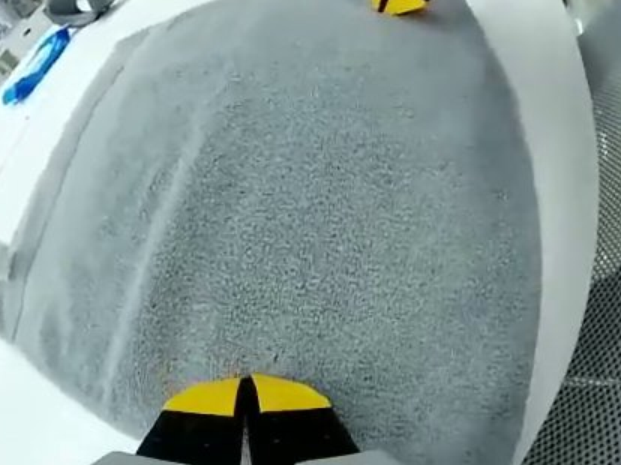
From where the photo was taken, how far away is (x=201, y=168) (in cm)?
16.3

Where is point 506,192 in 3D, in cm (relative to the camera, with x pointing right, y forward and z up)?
(9.1, 12.5, 1.8)

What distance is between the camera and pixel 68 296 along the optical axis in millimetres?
152

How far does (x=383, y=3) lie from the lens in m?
0.173

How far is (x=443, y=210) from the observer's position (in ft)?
0.421

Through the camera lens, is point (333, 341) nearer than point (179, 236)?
Yes

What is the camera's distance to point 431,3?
7.26 inches

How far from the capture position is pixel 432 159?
0.452 feet

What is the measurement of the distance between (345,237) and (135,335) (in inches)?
4.37

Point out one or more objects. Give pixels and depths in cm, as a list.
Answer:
- grey towel (287,183): 14.7 cm

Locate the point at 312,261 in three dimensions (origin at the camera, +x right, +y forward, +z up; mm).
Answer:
(1, 131, -12)

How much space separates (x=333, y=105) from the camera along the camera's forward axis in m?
0.160

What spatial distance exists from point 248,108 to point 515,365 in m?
0.186

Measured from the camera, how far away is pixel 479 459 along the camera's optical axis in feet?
0.286

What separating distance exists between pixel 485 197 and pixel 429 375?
0.078 metres

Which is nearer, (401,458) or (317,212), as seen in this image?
(401,458)

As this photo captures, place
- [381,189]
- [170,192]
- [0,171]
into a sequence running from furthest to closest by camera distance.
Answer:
[0,171], [170,192], [381,189]

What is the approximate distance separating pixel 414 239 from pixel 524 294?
55mm
